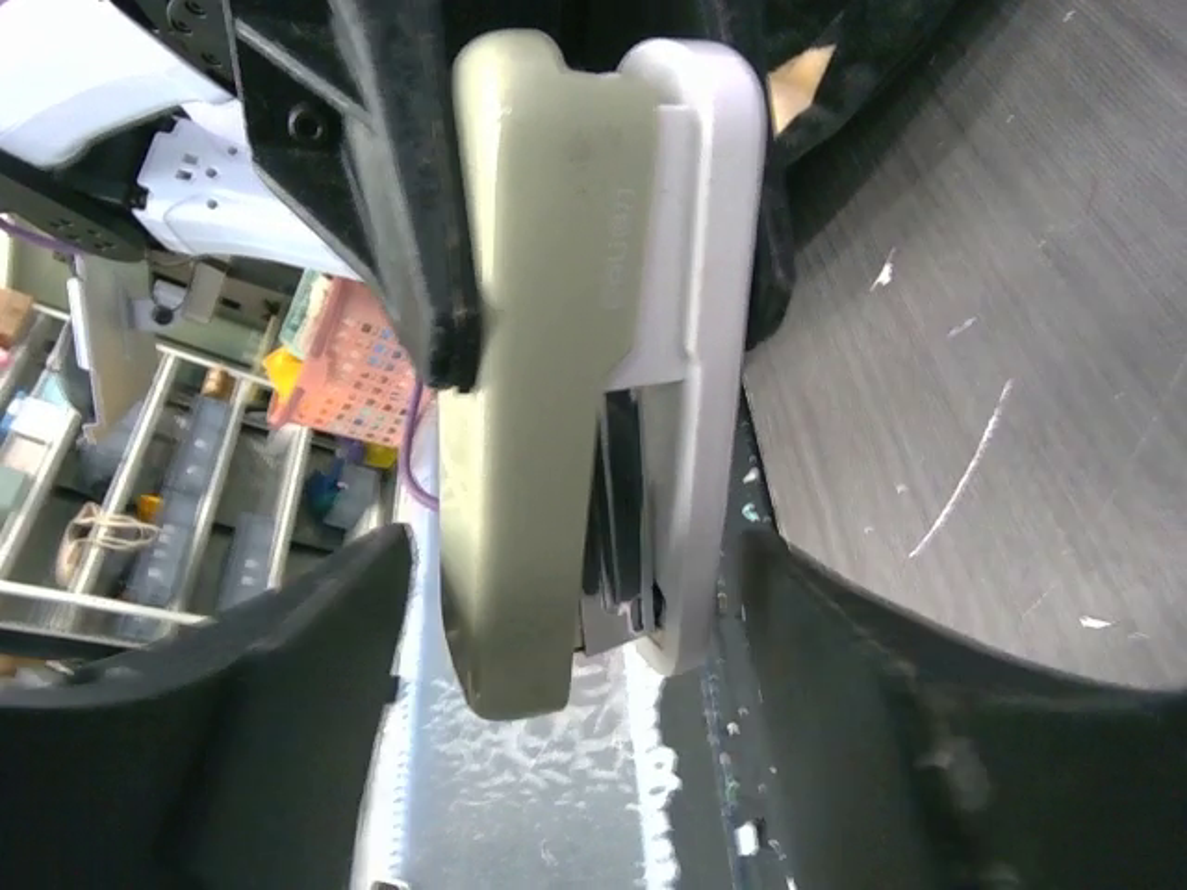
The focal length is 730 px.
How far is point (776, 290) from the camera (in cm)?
10.3
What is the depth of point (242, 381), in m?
4.116
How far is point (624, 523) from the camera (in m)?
0.120
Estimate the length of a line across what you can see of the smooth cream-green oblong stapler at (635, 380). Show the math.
Real span ≈ 3.7 cm
Opposite edges: (478, 373), (738, 385)
Apparent span = √((738 - 478)² + (385 - 373)²) = 260 px
